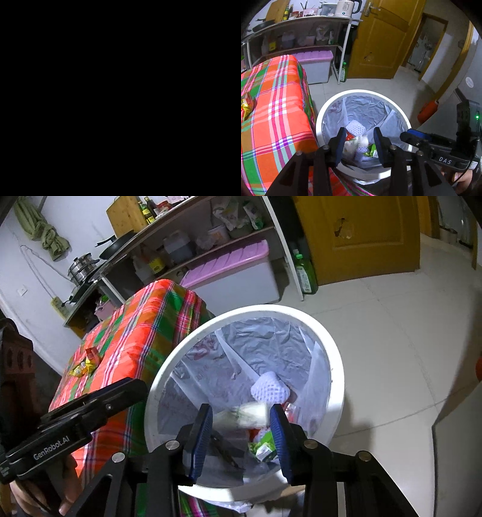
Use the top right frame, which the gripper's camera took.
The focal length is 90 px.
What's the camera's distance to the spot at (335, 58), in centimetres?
Estimated at 110.0 cm.

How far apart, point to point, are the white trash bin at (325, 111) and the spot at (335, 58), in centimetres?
Close to 113.3 cm.

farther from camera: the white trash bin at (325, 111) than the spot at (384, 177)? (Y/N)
Y

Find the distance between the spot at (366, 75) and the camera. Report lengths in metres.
I'd estimate 1.211 m.

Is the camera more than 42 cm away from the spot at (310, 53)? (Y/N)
Y

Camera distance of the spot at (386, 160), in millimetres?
Maybe 66 mm.

